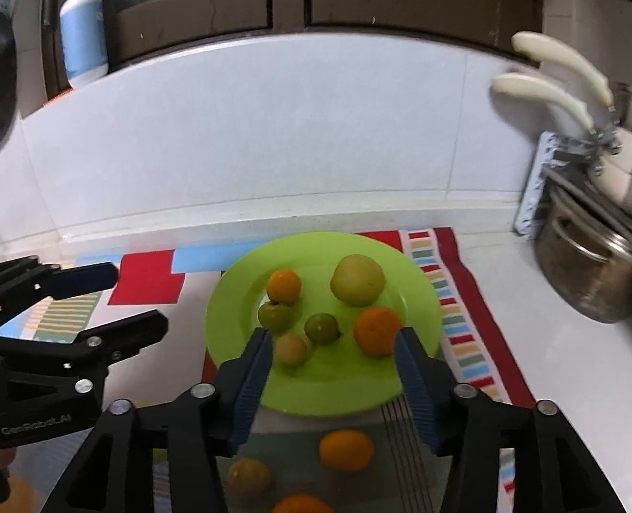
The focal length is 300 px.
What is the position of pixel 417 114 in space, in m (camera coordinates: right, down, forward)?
(0.112, -0.160, 0.291)

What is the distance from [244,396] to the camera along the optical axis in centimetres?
8.2

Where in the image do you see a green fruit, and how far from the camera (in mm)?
(248, 475), 147 mm

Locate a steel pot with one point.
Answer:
(589, 273)

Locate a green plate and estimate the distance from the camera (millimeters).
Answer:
(232, 302), 279 millimeters

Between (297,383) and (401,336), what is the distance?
0.135 meters

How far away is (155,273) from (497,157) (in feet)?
1.530

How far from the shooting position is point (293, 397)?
0.202 metres

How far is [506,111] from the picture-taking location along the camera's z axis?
28.3cm

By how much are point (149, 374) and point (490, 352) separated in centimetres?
31.9

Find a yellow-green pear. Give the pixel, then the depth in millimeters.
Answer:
[357, 280], 260 millimeters

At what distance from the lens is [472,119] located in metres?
0.293

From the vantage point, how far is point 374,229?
0.363 m

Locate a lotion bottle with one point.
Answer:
(82, 29)

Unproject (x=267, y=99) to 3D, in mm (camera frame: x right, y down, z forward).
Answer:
(-53, -162, 274)

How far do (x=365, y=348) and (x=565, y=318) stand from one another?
24.9 centimetres

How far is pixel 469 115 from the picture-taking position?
11.43 inches

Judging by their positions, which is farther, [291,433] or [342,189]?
[342,189]

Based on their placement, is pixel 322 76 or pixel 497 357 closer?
pixel 497 357

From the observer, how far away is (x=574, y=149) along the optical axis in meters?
0.271

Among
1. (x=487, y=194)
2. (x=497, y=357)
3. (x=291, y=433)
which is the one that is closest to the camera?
(x=291, y=433)

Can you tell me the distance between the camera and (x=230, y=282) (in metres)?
0.297
